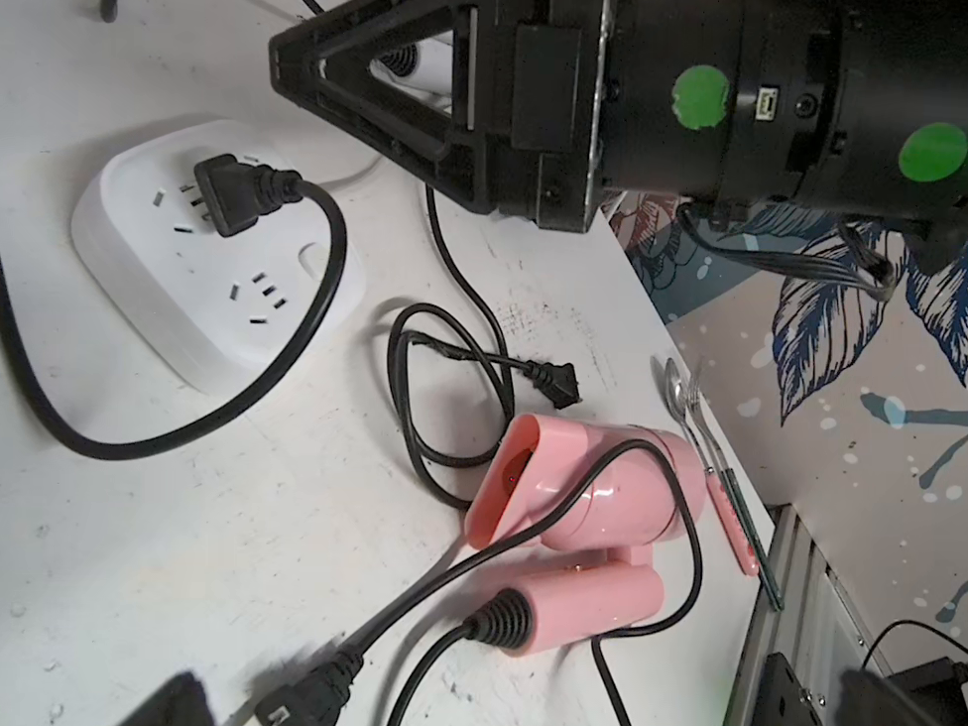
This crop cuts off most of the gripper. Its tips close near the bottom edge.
Prompt: How big is the gap between the gripper tips and the black plug at (241, 193)? No need to be exact.
Response: Approx. 22 cm.

Prompt: How far is the power strip displaced sideways from the gripper fingers? No need to be exact.
Response: Left 11 cm.

Prompt: Would the power strip remain out ahead of the end effector after it moves 40 cm forward?
Response: No.

